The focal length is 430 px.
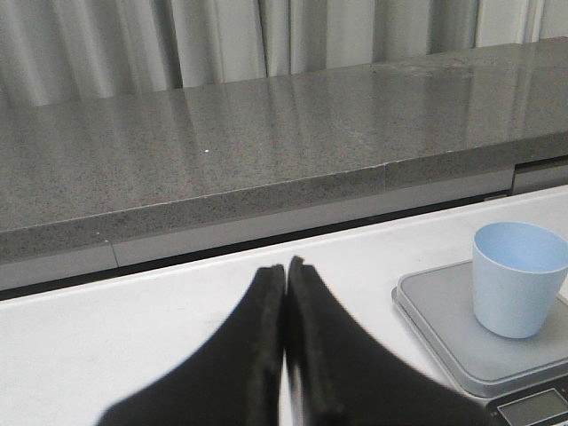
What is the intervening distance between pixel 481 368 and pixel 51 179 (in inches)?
23.46

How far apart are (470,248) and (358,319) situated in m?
0.202

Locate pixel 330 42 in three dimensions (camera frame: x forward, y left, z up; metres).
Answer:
(1.160, -0.122, 0.401)

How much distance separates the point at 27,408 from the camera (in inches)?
15.97

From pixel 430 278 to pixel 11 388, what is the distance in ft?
1.432

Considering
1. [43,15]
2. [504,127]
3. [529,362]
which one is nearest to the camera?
[529,362]

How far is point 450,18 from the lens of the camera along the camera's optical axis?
3.961ft

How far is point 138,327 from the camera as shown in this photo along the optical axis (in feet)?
1.599

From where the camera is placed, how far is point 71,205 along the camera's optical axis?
558 millimetres

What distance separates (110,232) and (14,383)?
18.6cm

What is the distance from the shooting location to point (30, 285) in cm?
55.6

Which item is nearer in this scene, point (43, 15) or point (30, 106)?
point (43, 15)

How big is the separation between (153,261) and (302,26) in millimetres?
745

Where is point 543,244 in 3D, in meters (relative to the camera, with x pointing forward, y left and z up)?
(0.380, -0.224, -0.044)

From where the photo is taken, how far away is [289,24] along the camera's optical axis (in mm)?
1088

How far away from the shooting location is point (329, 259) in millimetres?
572

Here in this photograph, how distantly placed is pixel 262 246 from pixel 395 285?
19.6 cm

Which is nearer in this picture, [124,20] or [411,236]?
[411,236]

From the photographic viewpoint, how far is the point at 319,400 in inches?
2.53

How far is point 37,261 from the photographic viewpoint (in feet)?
1.776

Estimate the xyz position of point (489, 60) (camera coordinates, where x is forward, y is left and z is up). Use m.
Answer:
(1.080, -0.504, 0.326)

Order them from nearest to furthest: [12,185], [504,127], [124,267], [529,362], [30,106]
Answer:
[529,362]
[124,267]
[12,185]
[504,127]
[30,106]
